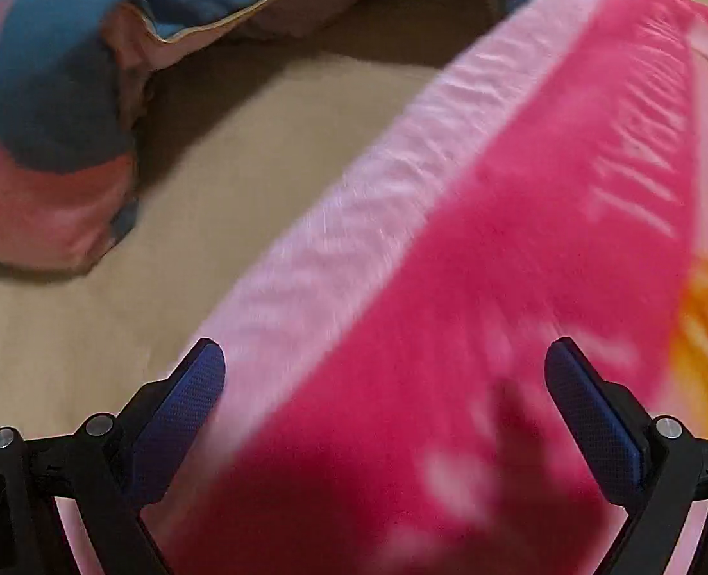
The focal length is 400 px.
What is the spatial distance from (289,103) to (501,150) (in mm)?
130

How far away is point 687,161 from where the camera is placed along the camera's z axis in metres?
0.16

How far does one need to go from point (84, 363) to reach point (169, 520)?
0.285 feet

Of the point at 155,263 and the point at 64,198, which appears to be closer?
the point at 64,198

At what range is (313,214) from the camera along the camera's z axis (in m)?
0.15

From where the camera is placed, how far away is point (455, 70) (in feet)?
0.59

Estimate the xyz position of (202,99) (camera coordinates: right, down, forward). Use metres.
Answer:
(-0.102, -0.121, 0.226)

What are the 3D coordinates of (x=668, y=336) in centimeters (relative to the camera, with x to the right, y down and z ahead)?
(12.5, 2.5, 12.2)

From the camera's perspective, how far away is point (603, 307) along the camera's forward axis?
132mm

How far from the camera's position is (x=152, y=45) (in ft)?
0.41

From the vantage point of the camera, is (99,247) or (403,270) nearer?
(403,270)

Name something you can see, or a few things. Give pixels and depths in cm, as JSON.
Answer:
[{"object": "pink bear blanket", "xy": [480, 277], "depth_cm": 14.3}, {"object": "tan bed sheet", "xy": [192, 186], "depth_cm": 19.0}]

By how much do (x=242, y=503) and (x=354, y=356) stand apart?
62 mm

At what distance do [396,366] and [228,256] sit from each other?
0.09m

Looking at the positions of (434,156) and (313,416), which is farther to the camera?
(434,156)

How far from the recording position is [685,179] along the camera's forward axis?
0.514 ft

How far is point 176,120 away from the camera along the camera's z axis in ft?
0.71

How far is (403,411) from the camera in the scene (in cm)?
12.2
